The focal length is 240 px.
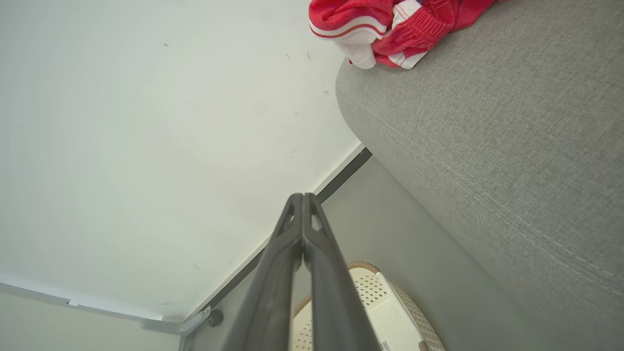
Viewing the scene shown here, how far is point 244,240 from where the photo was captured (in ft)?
2.779

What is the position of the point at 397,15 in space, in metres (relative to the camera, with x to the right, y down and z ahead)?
(0.079, -0.170, 0.216)

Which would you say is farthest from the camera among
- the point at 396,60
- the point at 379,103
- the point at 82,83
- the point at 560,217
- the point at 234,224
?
the point at 234,224

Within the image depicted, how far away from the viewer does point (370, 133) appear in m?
0.340

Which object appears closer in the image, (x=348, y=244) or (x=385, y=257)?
(x=385, y=257)

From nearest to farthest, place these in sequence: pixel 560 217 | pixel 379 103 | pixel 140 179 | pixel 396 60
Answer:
1. pixel 560 217
2. pixel 396 60
3. pixel 379 103
4. pixel 140 179

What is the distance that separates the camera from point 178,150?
24.00 inches

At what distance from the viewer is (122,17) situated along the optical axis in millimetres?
429

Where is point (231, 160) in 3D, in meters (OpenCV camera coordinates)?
(-0.228, -0.101, 0.657)

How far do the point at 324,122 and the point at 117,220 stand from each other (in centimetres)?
68.4

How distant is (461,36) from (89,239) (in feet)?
3.360

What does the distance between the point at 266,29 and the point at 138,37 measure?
25.8 cm

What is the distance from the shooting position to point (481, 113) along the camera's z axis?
180 mm

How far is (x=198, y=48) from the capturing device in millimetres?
488

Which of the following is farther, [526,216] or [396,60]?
[396,60]

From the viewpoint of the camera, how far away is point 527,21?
166mm

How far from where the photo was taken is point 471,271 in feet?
1.408

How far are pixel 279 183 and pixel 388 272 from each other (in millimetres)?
400

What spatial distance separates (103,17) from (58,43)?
0.109 meters

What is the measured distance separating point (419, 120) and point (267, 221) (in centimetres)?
65.8

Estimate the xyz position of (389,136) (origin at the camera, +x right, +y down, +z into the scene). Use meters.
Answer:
(0.093, -0.072, 0.287)

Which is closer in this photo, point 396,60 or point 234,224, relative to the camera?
point 396,60

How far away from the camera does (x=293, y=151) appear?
677mm
